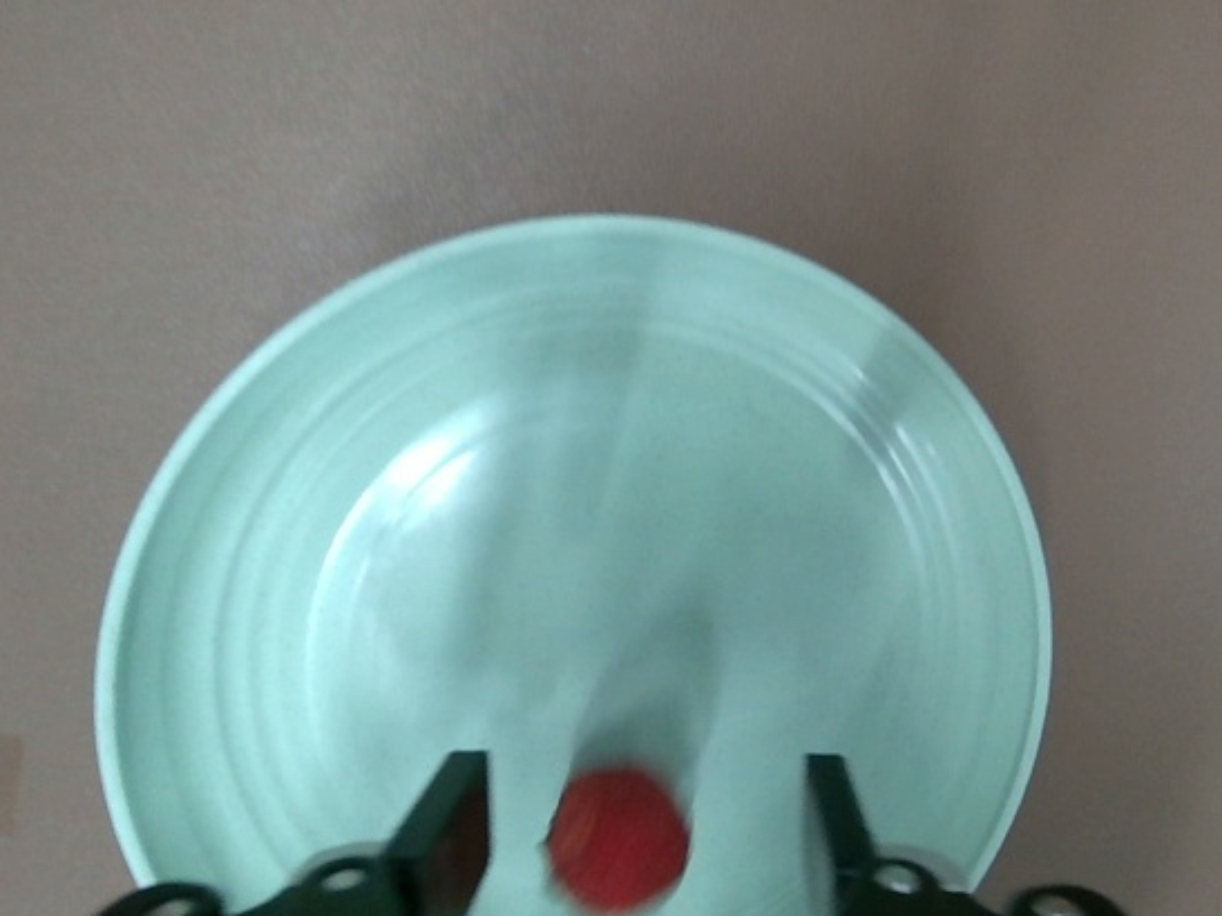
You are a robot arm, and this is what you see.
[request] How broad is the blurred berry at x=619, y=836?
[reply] Something like 3 centimetres.
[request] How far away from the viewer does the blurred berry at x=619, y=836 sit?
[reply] Estimated at 19 centimetres.
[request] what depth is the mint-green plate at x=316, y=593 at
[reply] 18 centimetres.
